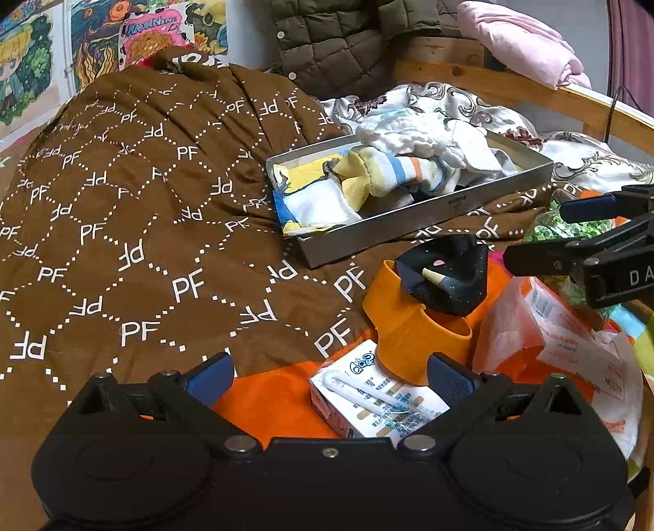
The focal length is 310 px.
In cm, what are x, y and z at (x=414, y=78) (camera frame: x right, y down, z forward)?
(20.2, -48.9, 59.3)

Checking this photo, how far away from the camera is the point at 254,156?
45.4 cm

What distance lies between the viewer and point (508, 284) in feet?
0.623

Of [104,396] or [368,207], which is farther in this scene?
[368,207]

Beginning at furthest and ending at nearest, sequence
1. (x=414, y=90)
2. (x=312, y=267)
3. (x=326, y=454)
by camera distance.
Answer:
(x=414, y=90), (x=312, y=267), (x=326, y=454)

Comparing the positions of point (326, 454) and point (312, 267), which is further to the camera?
point (312, 267)

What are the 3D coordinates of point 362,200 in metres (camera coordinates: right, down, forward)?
(0.033, -0.085, 0.310)

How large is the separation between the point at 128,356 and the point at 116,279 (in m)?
0.103

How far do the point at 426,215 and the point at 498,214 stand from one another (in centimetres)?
9.1

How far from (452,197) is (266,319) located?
0.221 m

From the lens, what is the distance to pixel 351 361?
0.189 m

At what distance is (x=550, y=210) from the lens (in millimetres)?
269

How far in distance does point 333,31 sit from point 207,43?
18.15 inches

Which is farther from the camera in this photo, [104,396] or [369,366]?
[369,366]

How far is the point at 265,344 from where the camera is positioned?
21.6 cm

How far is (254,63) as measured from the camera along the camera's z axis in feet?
2.813

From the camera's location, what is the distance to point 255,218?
374 millimetres

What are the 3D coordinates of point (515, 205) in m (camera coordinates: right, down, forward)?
(0.214, -0.089, 0.299)

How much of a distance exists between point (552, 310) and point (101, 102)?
0.742m

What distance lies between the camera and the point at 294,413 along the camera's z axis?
0.583 ft

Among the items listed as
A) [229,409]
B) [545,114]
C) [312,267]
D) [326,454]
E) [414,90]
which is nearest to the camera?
[326,454]

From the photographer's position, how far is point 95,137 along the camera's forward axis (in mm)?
332

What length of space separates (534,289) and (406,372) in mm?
117
